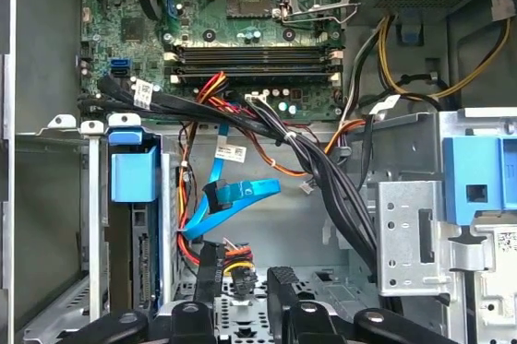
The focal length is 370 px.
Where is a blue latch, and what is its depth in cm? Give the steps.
Pixel: (481, 162)
Opposite edges: (480, 136), (480, 210)
Apparent span = 210 - 136 = 74 px
Physical span ≈ 3.7 cm
Distance = focal length * physical span / apparent span = 370 * 3.7 / 74 = 18.5 cm
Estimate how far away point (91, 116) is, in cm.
33.1
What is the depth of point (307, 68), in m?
0.334
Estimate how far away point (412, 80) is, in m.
0.350
